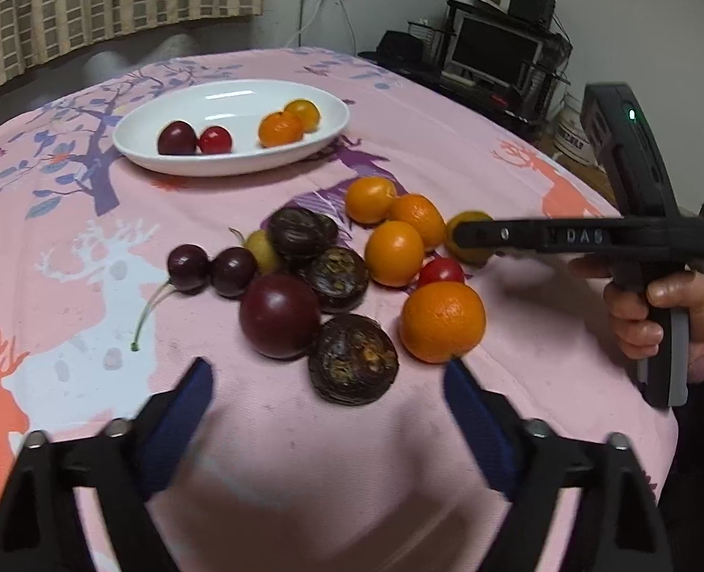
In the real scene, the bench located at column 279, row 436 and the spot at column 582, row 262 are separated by twenty-two centimetres, point to point.
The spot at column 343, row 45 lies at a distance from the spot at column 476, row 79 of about sixty-seven centimetres.
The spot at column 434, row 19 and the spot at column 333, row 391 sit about one hundred eighty-three centimetres from each other.
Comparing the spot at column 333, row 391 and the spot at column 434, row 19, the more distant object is the spot at column 434, row 19.
